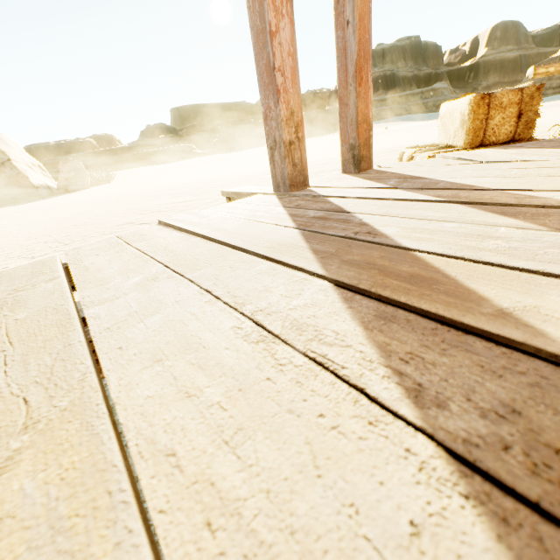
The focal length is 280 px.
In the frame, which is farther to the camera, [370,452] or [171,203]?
[171,203]

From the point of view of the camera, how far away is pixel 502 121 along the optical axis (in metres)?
2.35

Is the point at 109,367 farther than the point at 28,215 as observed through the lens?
No

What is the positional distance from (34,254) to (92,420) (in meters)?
3.94

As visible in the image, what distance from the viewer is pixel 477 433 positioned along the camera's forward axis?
0.29 metres

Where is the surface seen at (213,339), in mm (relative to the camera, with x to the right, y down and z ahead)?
(-122, 107, 509)

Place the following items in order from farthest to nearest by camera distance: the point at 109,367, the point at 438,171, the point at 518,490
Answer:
the point at 438,171
the point at 109,367
the point at 518,490

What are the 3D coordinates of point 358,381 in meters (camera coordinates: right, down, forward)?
(0.10, 0.14, 0.37)

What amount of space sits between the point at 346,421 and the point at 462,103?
10.5 ft

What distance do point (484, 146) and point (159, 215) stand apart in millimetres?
4142

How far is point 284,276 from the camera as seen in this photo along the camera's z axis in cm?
70

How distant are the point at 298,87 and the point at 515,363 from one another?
1.77 metres

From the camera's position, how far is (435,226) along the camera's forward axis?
86 centimetres

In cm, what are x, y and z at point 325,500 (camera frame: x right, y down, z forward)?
(4, 20, 26)

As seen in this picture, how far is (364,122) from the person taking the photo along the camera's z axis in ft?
6.72

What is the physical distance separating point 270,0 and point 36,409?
1.88 metres

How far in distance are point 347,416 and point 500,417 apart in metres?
0.16

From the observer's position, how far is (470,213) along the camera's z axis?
2.99 ft

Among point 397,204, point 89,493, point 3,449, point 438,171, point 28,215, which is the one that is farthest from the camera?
point 28,215

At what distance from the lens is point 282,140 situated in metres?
1.66

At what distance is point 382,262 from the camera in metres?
0.69

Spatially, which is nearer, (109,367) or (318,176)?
(109,367)

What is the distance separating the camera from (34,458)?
0.35m
